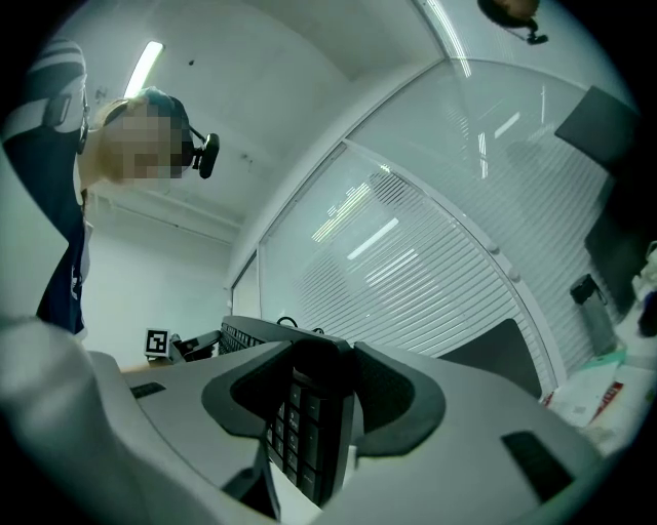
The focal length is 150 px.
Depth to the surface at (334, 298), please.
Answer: Close to 0.664 metres.
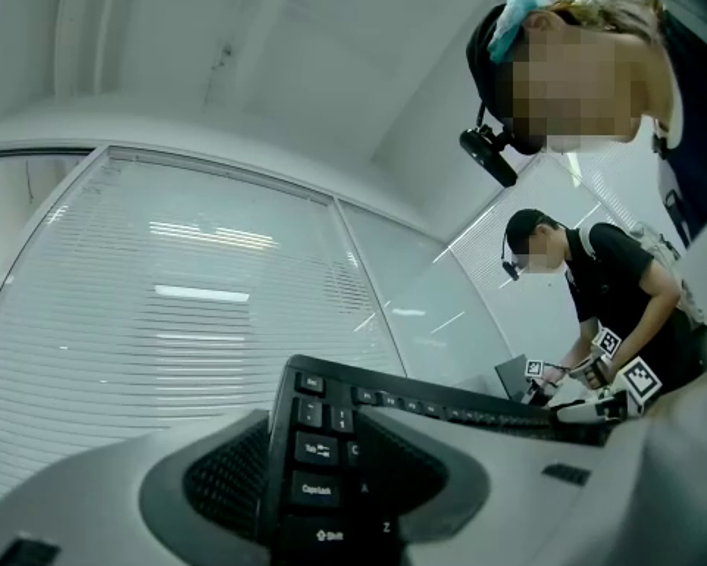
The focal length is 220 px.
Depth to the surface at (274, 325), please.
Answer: Close to 0.568 metres.
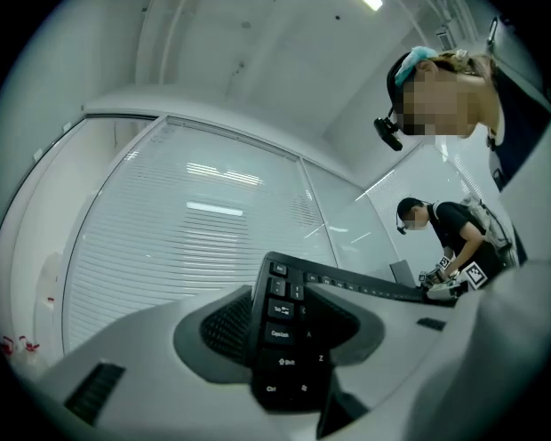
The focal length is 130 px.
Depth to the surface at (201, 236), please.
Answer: Close to 0.473 metres.
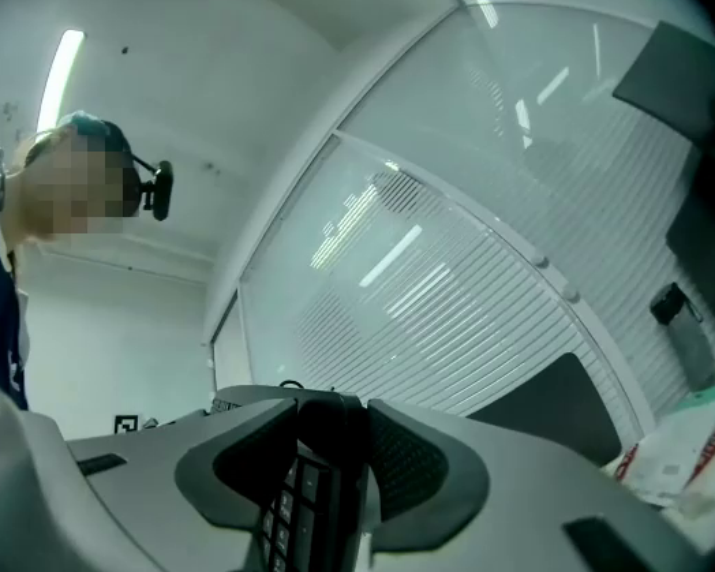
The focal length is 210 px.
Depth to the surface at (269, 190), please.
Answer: Close to 1.408 metres.
